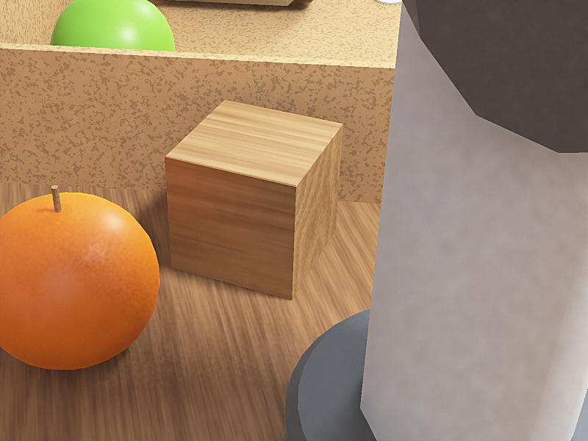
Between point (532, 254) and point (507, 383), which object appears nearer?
point (532, 254)

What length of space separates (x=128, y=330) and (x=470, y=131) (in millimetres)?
171

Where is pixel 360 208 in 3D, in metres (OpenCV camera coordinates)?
(0.034, -0.006, 0.438)

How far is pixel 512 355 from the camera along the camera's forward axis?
0.22 m

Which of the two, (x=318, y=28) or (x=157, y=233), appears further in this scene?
(x=318, y=28)

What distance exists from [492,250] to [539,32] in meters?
0.06

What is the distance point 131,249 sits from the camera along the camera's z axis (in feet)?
1.03

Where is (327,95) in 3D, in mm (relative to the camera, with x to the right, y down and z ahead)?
(16, -60, 411)

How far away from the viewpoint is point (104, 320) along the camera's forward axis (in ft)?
1.00

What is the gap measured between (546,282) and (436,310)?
29 mm

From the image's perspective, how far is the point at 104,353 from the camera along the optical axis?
0.32 meters

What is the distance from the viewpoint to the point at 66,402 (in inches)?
12.66

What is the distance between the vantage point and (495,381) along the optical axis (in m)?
0.23

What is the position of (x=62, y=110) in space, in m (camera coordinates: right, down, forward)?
(-0.114, -0.054, 0.423)

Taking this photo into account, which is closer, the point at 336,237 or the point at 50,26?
the point at 336,237

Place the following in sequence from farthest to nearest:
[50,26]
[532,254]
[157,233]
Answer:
[50,26]
[157,233]
[532,254]

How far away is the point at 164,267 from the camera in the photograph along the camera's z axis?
39.2cm

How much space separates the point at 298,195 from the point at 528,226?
15.8 cm

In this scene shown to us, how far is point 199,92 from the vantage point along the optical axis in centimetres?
41.3

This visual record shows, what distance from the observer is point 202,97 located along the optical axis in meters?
0.41

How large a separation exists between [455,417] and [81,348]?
0.457ft

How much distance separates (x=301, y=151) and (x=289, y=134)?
1.6 centimetres

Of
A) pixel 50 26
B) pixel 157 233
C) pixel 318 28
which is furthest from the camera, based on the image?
pixel 318 28
